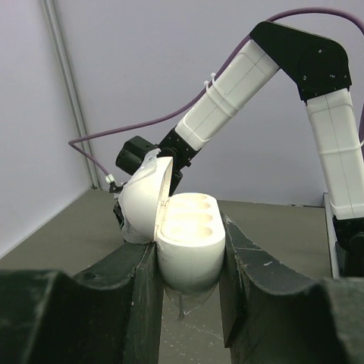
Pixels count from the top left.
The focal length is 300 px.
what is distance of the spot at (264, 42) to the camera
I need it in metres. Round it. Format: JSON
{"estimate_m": 0.37}

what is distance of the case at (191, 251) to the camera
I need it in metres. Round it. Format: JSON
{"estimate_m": 0.10}

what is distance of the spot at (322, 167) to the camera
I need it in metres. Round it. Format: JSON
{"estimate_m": 0.42}

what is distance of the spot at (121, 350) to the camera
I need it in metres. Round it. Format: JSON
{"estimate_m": 0.06}

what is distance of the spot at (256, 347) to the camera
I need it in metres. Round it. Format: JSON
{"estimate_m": 0.06}

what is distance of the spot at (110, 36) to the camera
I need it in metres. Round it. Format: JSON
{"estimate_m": 0.80}

